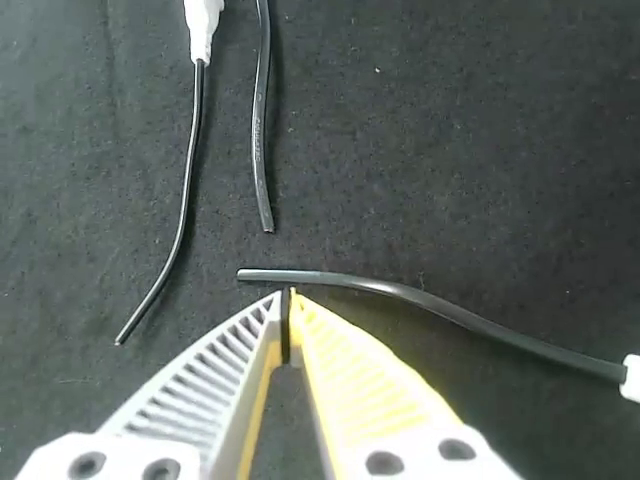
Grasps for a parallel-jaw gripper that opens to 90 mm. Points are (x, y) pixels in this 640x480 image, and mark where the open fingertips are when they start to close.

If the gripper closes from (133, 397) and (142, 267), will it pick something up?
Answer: No

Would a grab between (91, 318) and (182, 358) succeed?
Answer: Yes

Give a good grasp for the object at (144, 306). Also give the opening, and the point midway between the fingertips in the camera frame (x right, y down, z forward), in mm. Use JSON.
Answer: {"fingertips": [[113, 309], [171, 334]], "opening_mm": 30, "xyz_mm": [-67, 35, 182]}

